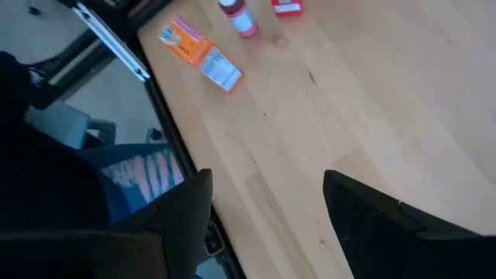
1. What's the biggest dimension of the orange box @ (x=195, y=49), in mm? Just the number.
128
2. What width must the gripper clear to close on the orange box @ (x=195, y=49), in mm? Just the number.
38
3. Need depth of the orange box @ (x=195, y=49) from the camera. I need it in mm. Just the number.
302
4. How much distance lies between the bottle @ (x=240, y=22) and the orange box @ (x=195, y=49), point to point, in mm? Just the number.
113
